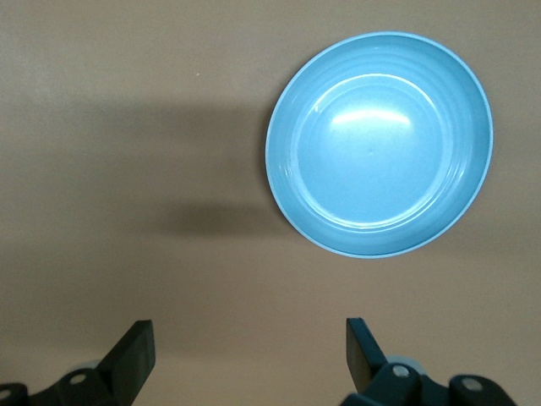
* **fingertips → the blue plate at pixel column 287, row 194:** 0.158 metres
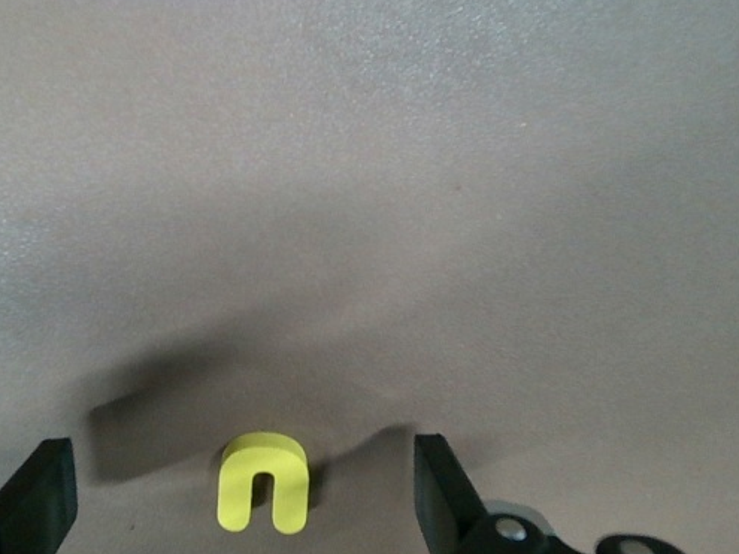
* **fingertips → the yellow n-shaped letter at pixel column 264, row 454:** 0.018 metres
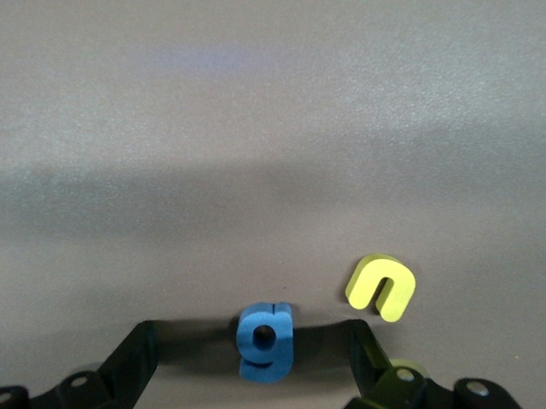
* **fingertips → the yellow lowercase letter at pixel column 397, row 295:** 0.072 metres
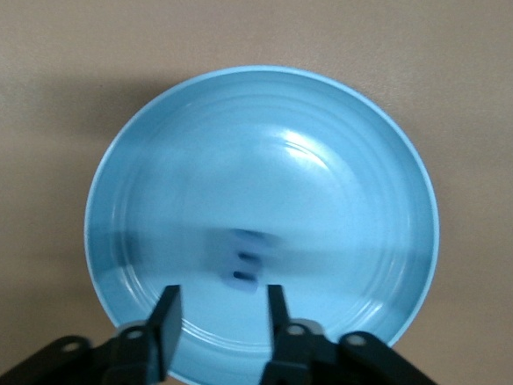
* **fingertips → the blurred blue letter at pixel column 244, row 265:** 0.043 metres
